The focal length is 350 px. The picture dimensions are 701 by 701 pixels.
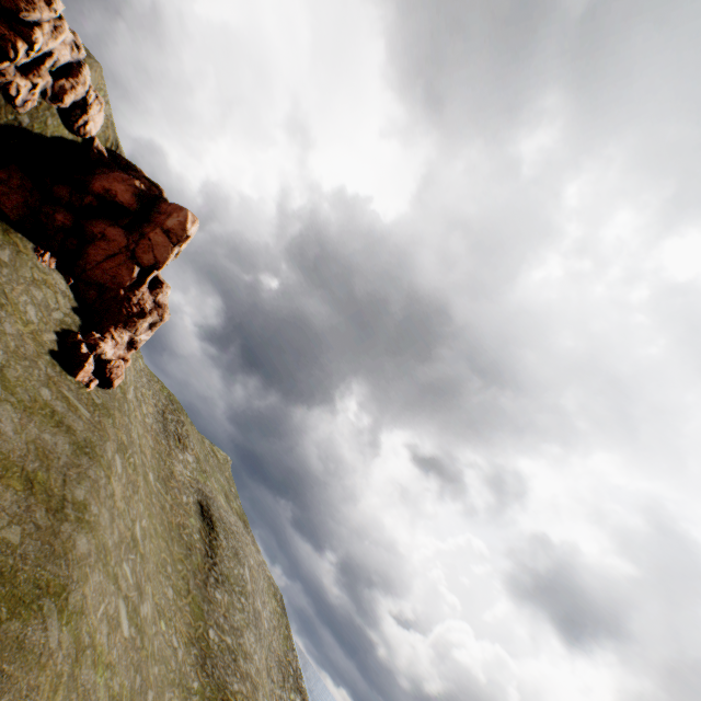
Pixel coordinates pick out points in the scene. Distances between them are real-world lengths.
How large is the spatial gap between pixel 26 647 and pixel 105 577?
4966mm

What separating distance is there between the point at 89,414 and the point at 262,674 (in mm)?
29636

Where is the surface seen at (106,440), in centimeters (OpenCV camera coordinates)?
(-1174, 435, 1689)

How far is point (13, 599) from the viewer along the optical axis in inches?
371

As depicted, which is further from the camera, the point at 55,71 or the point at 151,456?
the point at 151,456

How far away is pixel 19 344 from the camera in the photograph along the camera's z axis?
1405 centimetres

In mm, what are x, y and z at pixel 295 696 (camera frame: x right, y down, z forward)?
(-6194, 38698, 39250)

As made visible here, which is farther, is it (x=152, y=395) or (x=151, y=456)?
(x=152, y=395)

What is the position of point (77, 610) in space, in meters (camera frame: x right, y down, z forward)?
(-8.78, 8.36, 11.26)

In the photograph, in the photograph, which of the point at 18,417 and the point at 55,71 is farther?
the point at 55,71

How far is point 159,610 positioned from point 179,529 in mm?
10202

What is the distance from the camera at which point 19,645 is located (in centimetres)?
898

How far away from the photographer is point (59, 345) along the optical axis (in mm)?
16719

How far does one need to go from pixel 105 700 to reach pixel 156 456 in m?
22.5

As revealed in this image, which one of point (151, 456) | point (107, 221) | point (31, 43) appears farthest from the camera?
point (151, 456)

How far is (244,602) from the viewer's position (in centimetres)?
3222

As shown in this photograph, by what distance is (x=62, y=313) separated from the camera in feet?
59.0

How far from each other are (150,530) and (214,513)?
14716 mm

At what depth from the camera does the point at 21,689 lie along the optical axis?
8570 millimetres

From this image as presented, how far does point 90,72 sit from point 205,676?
36.4 meters

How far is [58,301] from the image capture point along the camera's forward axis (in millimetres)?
17859

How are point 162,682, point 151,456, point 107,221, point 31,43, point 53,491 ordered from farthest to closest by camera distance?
point 151,456, point 107,221, point 162,682, point 31,43, point 53,491

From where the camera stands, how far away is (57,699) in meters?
9.59
